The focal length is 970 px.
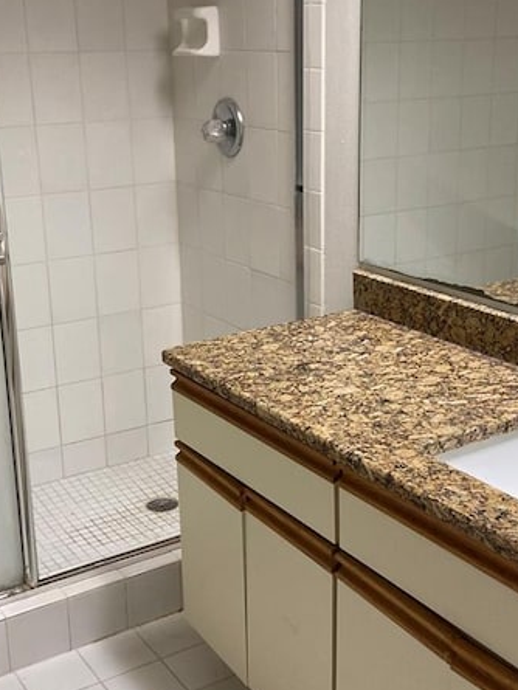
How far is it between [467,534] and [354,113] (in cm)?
123

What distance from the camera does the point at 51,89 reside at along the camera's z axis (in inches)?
110

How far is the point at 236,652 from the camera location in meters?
2.00

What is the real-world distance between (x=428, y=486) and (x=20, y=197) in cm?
183

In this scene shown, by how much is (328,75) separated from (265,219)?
1.57ft

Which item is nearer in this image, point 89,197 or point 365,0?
point 365,0

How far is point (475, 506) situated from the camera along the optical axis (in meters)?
1.34

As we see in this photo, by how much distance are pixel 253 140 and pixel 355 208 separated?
1.41ft

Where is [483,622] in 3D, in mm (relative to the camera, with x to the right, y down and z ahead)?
(308, 381, 1343)

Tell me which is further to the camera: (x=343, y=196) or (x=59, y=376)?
(x=59, y=376)

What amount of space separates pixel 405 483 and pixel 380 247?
38.5 inches

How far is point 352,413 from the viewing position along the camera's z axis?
1.67 meters

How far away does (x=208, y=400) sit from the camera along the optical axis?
1.92m

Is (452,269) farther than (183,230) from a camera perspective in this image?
No

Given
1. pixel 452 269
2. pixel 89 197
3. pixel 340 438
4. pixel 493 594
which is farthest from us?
pixel 89 197

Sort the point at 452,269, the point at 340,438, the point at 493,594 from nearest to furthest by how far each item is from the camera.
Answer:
the point at 493,594 → the point at 340,438 → the point at 452,269

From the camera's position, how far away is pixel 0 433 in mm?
2220

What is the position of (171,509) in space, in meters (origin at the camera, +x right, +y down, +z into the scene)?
(-0.25, 0.48, 2.82)

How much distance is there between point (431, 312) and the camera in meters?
2.09

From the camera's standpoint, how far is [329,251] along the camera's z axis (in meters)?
2.37

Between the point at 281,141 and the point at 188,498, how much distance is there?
3.18 feet

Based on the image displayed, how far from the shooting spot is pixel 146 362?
319 cm

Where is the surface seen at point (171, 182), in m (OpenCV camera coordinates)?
(-0.28, -0.52, 3.08)
